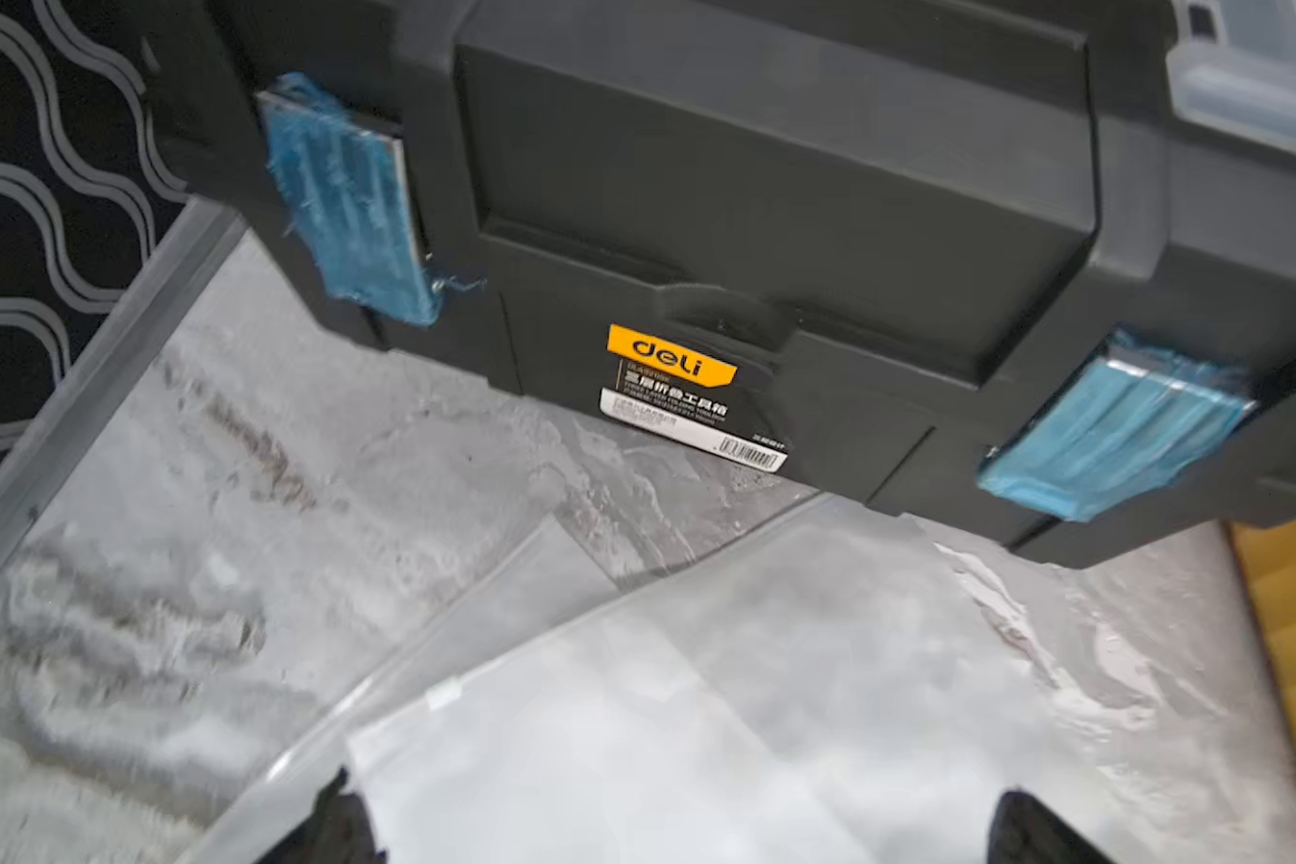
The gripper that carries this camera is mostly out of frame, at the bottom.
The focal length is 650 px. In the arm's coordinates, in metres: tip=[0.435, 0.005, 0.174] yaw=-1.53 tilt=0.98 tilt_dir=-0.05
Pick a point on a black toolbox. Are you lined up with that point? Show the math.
Black toolbox: at (770, 173)
Going straight down, the gripper lands at: (625, 841)
Gap right in the image: about 0.022 m
Gap up in the image: about 0.139 m
Image right, in the arm's axes = (cos(yaw), sin(yaw)) = (cos(-1.53), sin(-1.53)) = (0.041, -0.999)
Image up, in the arm's axes = (-sin(yaw), cos(yaw)) = (0.999, 0.041)
Move = gap right * image right + gap up * image up = 0.022 * (0.041, -0.999) + 0.139 * (0.999, 0.041) = (0.140, -0.016) m
New position = tip + move = (0.435, 0.005) + (0.140, -0.016) = (0.575, -0.011) m
Length of the move = sqrt(0.140^2 + (-0.016)^2) = 0.141 m
Lined up (within 0.02 m)? 0.141 >= 0.02, so no
